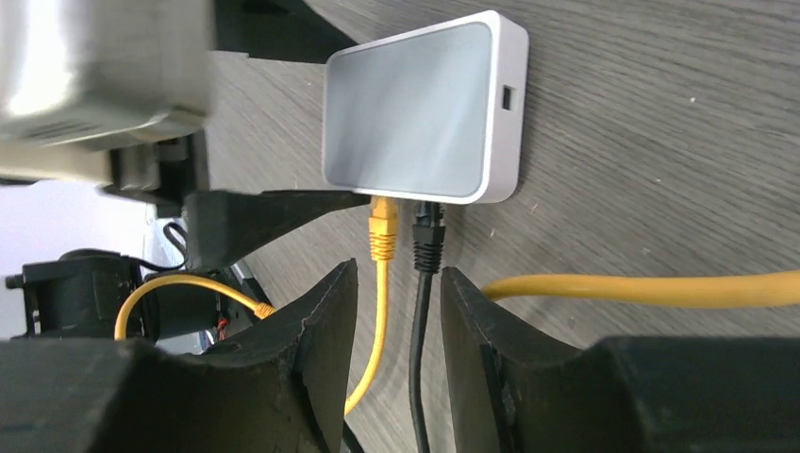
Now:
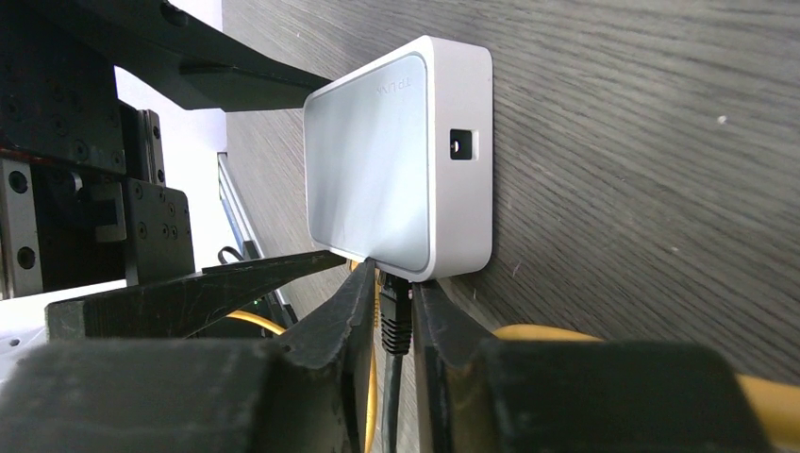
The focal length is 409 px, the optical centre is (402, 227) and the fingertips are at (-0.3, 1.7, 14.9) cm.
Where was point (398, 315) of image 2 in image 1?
[435, 239]
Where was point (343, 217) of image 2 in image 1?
[377, 160]
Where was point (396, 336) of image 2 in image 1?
[432, 257]
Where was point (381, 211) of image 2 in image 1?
[430, 150]
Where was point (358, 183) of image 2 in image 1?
[402, 128]
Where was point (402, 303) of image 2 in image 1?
[438, 229]
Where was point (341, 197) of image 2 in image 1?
[376, 144]
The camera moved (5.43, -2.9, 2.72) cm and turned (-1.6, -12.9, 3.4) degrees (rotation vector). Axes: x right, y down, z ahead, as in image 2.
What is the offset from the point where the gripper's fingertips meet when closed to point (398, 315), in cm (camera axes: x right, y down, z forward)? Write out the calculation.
Match in image 1: (435, 239)
Lens distortion: small
Corrected for the turn = (435, 239) rotated by (1.6, 12.9, -3.4) degrees = (531, 223)
Parallax in x = 531 - 398 = 133 px
Pixels from centre = 531 - 402 = 129 px
Depth = (focal length * move right - pixels from centre * move ahead) / parallax = (409 * 5.43 - 129 * 2.72) / 133 = (2220.87 - 350.88) / 133 = 1869.99 / 133 = 14.1 cm
Right of the camera = (x - centre x) * depth / focal length = (398 - 402) * 14.1 / 409 = -0.1 cm
Down from the camera = (y - centre y) * depth / focal length = (315 - 227) * 14.1 / 409 = 3.0 cm
Offset = (right, down, depth) - fingertips = (-0.1, 3.0, 14.1) - (-0.3, 1.7, 14.9) = (0.2, 1.3, -0.8) cm
Would closing now pinch that exact spot? yes
